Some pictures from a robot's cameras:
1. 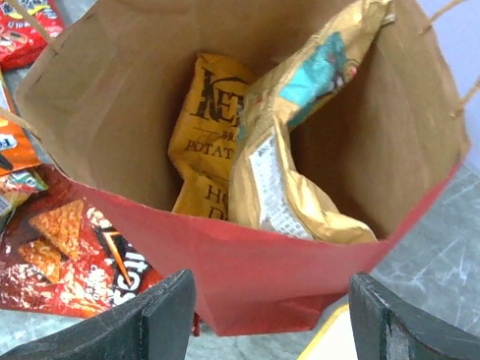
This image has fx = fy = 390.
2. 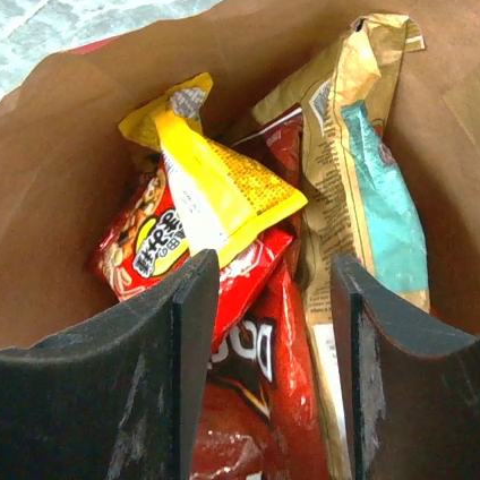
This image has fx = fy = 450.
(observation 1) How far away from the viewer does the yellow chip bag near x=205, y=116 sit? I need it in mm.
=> Close to 432 mm.
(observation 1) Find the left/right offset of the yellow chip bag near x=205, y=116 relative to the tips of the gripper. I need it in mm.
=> Close to 88 mm to the left.
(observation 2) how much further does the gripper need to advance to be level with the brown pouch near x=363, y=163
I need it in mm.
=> Approximately 56 mm.
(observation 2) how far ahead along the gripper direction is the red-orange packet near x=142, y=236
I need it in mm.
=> About 67 mm.
